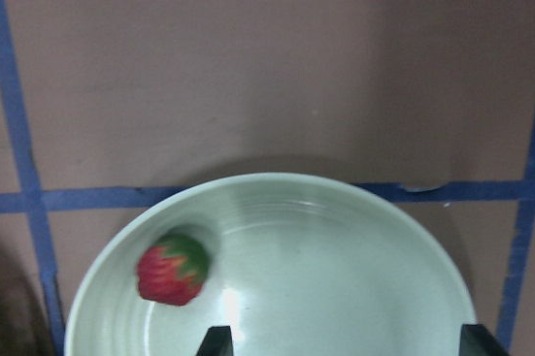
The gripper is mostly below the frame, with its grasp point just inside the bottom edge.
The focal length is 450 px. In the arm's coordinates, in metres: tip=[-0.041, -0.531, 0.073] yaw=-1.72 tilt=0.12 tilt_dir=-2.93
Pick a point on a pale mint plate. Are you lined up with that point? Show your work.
Pale mint plate: at (343, 303)
Spot straight below the gripper: (334, 266)
Offset right in the image ≈ 0.004 m
Offset up in the image ≈ -0.021 m
Image right, in the arm's axes = (cos(yaw), sin(yaw)) = (cos(-1.72), sin(-1.72)) = (-0.149, -0.989)
Image up, in the arm's axes = (-sin(yaw), cos(yaw)) = (0.989, -0.149)
Move = offset right × image right + offset up × image up = 0.004 × (-0.149, -0.989) + (-0.021) × (0.989, -0.149) = (-0.021, -0.001) m
New position = tip + move = (-0.041, -0.531) + (-0.021, -0.001) = (-0.062, -0.532) m
Length of the move = √((-0.021)² + (-0.001)²) = 0.021 m
Lined up (within 0.02 m)? 0.021 ≥ 0.02, so no
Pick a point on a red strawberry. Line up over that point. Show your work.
Red strawberry: at (173, 269)
Spot straight below the gripper: (334, 266)
Offset right in the image ≈ -0.072 m
Offset up in the image ≈ 0.009 m
Image right, in the arm's axes = (cos(yaw), sin(yaw)) = (cos(-1.72), sin(-1.72)) = (-0.149, -0.989)
Image up, in the arm's axes = (-sin(yaw), cos(yaw)) = (0.989, -0.149)
Move = offset right × image right + offset up × image up = -0.072 × (-0.149, -0.989) + 0.009 × (0.989, -0.149) = (0.020, 0.070) m
New position = tip + move = (-0.041, -0.531) + (0.020, 0.070) = (-0.021, -0.461) m
Length of the move = √(0.020² + 0.070²) = 0.073 m
Lined up to begin with (within 0.02 m)? 0.073 ≥ 0.02, so no
